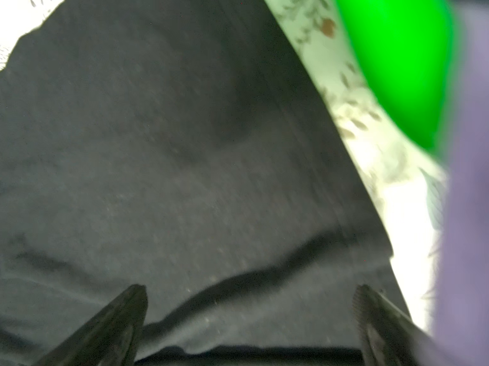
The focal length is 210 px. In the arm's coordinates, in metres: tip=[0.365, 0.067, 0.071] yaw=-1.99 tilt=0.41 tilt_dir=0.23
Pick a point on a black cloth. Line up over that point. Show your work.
Black cloth: pixel (154, 163)
Going straight down, the gripper lands at: (270, 238)
Gap right in the image ≈ -0.089 m
Gap up in the image ≈ 0.048 m
Image right, in the arm's axes = (cos(yaw), sin(yaw)) = (cos(-1.99), sin(-1.99)) = (-0.407, -0.913)
Image up, in the arm's axes = (-sin(yaw), cos(yaw)) = (0.913, -0.407)
Move = gap right · image right + gap up · image up = -0.089 · (-0.407, -0.913) + 0.048 · (0.913, -0.407) = (0.080, 0.062) m
Target = tip + move = (0.365, 0.067) + (0.080, 0.062) = (0.445, 0.129) m
Distance to move = √(0.080² + 0.062²) = 0.101 m
Lined up before the move (within 0.02 m)? 0.101 ≥ 0.02, so no
